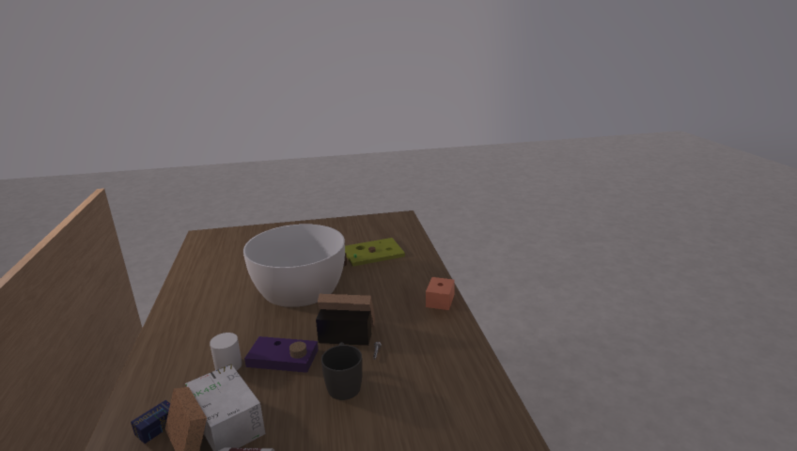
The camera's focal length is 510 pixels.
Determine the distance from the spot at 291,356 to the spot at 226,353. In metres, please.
0.117
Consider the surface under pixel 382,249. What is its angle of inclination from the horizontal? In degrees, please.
1
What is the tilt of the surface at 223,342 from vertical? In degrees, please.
89
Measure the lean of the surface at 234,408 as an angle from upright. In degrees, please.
90
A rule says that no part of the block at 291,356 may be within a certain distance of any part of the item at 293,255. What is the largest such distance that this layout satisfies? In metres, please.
0.124
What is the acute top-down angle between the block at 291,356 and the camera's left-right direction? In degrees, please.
9
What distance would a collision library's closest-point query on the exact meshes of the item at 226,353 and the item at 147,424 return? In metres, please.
0.112
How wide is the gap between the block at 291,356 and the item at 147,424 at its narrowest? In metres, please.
0.152
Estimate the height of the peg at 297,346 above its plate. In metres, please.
0.015
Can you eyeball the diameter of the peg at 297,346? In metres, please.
0.031
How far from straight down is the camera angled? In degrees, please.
66
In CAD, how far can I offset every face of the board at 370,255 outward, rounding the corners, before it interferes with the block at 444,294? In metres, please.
0.195
